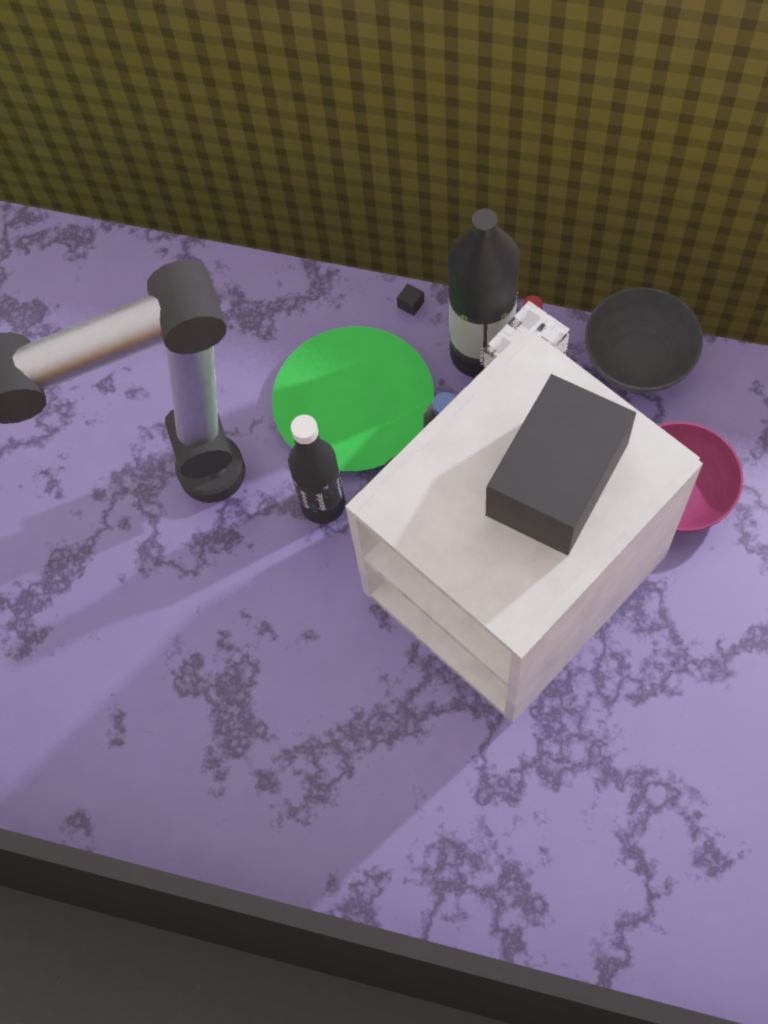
Tell me the distance from the camera to the bowl at pixel (643,340).
Answer: ~183cm
Tell me the distance between the bowl at pixel (643,340) and the plate at pixel (355,394).
Answer: ~40cm
Any idea how far the cube at pixel (410,299) is from the bottle at pixel (315,473)?
Answer: ~36cm
So how far away from us is the plate at pixel (355,394) in this picture?
Answer: ~182cm
What's the distance to the cube at pixel (410,299) from the camera position?
Answer: ~185cm
